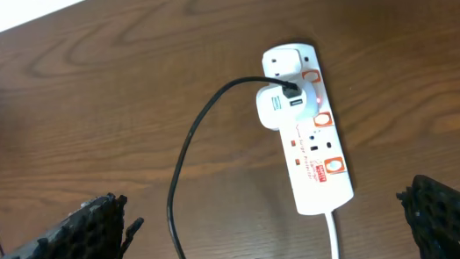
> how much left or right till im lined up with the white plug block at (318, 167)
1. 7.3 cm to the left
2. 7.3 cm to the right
2. 7.3 cm to the right
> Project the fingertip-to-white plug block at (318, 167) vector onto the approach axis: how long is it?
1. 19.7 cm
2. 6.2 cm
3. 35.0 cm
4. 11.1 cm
1. 19.7 cm
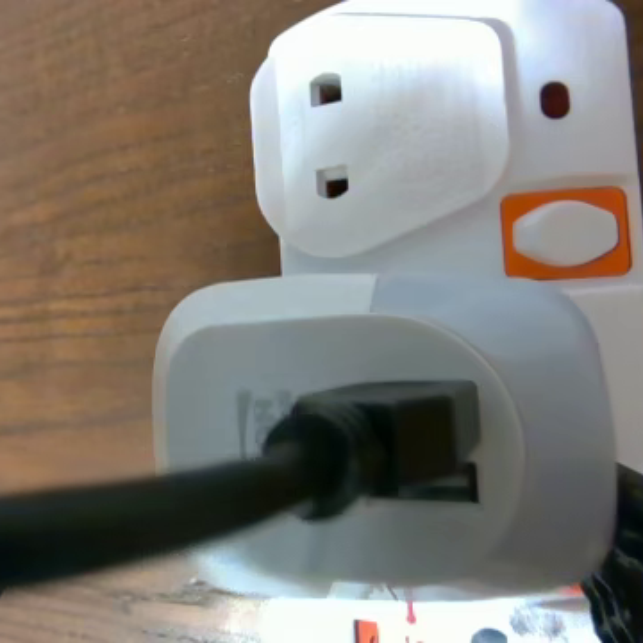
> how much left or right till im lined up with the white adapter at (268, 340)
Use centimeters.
0.3 cm to the right.
